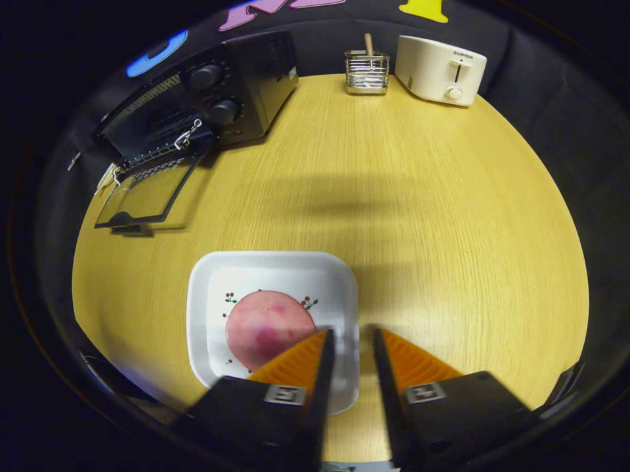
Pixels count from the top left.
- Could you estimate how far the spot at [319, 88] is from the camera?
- 13.7 inches
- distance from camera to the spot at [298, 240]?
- 7.9 inches
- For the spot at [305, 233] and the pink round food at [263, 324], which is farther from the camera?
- the spot at [305, 233]
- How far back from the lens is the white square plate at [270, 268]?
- 7.5 inches
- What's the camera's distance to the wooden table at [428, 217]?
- 7.3 inches
